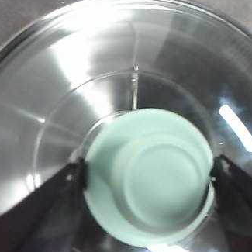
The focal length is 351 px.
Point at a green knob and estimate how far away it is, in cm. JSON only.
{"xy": [153, 176], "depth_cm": 10.6}
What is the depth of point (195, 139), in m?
0.119
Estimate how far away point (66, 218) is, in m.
0.101
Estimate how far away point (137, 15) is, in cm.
16.1
